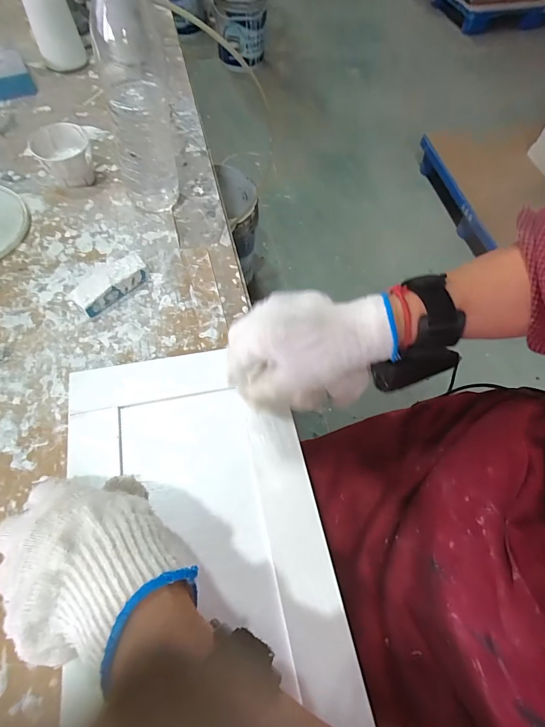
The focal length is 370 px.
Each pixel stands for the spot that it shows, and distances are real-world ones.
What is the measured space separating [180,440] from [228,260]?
20.9 cm

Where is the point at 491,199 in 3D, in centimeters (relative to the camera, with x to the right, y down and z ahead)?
(91.6, -68.8, 154.8)

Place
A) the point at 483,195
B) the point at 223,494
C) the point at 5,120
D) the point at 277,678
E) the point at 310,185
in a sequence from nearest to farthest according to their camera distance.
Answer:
the point at 277,678
the point at 223,494
the point at 5,120
the point at 483,195
the point at 310,185

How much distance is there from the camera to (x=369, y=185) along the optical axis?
72.16 inches

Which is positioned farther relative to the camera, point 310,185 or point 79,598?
point 310,185

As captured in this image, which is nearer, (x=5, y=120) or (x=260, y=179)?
(x=5, y=120)

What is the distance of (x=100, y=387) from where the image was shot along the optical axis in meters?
0.311

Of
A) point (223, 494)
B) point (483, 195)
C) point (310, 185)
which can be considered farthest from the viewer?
point (310, 185)

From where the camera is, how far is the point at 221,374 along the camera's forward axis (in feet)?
1.068

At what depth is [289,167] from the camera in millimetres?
1715

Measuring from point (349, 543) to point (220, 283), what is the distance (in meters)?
0.295

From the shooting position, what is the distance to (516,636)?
8.65 inches

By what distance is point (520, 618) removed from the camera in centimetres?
21.9

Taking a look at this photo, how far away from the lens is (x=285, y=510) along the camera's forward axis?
0.279 metres

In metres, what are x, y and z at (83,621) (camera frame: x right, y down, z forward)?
(-0.082, 0.113, 0.161)

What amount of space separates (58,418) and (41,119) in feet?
1.474

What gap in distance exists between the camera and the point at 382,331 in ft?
0.842

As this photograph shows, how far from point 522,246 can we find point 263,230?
134.6cm

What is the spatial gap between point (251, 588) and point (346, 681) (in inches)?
3.10

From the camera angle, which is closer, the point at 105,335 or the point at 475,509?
the point at 475,509

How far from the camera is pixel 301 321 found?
0.858ft

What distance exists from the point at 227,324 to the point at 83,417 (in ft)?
0.499

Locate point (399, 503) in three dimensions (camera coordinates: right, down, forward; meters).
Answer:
(0.117, 0.129, 0.340)
